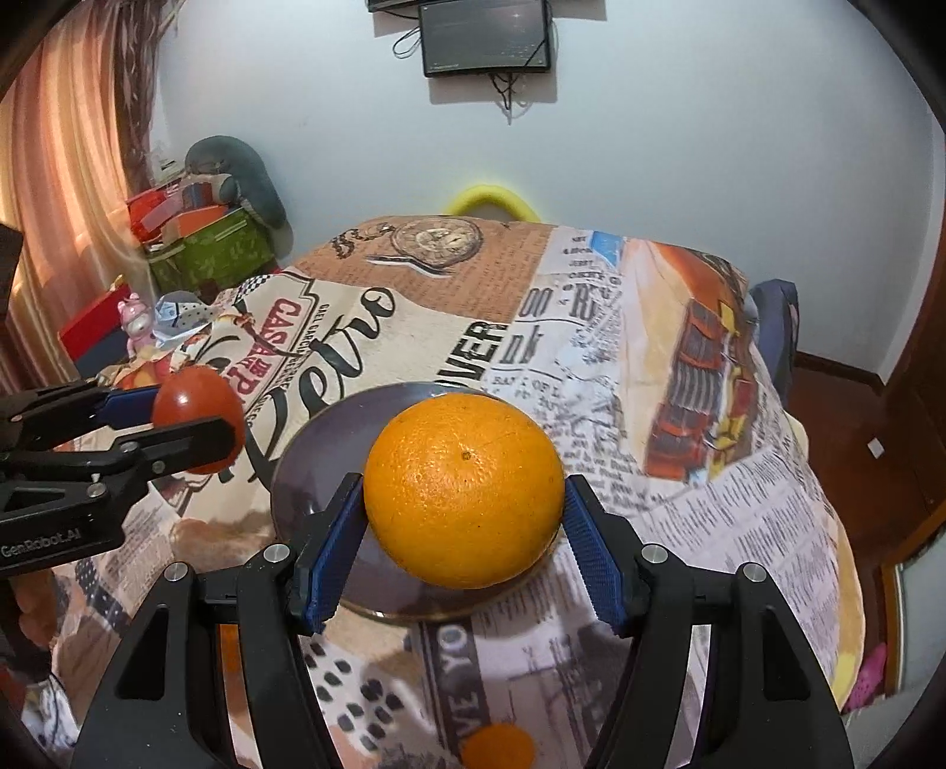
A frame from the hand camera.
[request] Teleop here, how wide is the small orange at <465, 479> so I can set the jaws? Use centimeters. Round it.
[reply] 6
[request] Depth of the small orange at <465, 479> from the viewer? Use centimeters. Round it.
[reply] 9
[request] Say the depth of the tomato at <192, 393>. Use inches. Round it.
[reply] 5
